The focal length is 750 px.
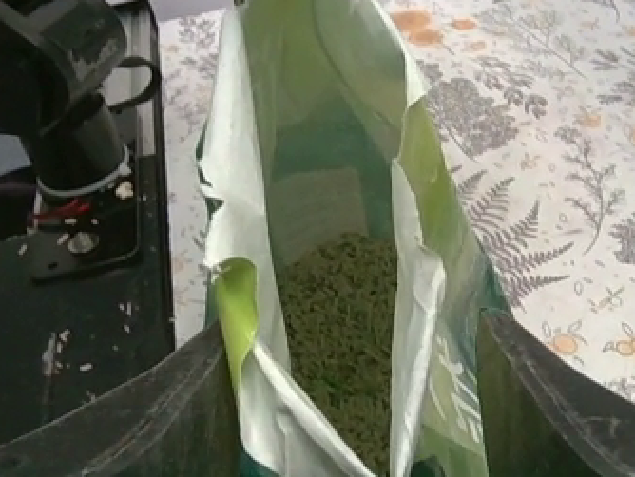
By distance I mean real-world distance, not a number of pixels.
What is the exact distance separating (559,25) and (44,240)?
17.68 inches

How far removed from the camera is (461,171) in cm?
49.6

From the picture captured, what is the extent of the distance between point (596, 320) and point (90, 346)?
279mm

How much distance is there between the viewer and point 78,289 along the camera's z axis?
1.550 feet

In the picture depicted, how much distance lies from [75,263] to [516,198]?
0.282 meters

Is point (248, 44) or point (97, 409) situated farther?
point (248, 44)

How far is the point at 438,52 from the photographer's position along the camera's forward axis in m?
0.628

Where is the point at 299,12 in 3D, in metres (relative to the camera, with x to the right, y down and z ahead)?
(-0.003, -0.043, 0.141)

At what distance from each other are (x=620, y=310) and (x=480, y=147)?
0.562 ft

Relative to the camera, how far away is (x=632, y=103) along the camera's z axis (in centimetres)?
52.6

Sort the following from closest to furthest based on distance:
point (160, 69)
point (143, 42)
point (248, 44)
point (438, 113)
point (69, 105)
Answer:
point (248, 44), point (69, 105), point (438, 113), point (160, 69), point (143, 42)

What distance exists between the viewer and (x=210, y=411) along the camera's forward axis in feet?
0.358

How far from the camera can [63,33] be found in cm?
45.1

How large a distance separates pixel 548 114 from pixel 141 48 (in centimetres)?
39.7

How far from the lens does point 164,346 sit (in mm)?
424

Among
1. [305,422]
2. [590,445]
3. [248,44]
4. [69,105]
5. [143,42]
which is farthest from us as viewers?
[143,42]

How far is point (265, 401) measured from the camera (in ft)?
0.358

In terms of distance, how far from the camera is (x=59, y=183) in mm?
520

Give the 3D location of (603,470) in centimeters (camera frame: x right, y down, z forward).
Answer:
(2.8, 2.2, 7.0)

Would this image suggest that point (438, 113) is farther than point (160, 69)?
No

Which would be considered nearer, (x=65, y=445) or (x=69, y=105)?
(x=65, y=445)

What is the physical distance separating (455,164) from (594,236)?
0.113 metres

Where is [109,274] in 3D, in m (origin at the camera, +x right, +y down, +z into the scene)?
(-0.129, 0.022, 0.478)
